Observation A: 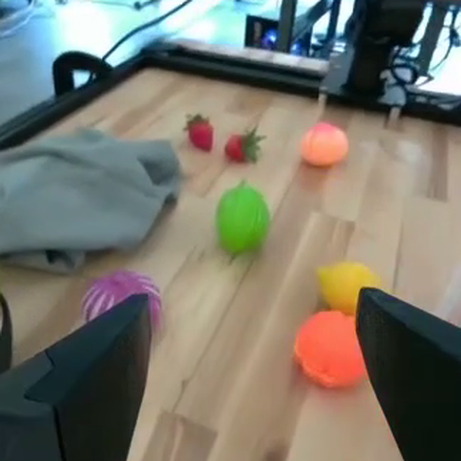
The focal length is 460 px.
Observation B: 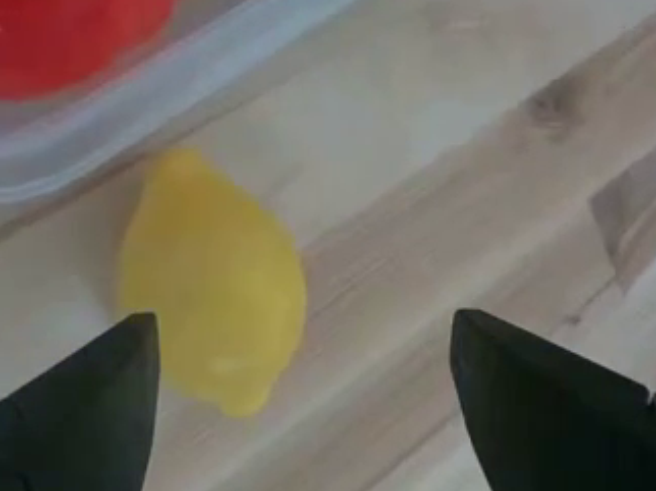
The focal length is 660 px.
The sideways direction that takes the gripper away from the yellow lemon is right.
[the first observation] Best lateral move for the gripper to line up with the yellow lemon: right.
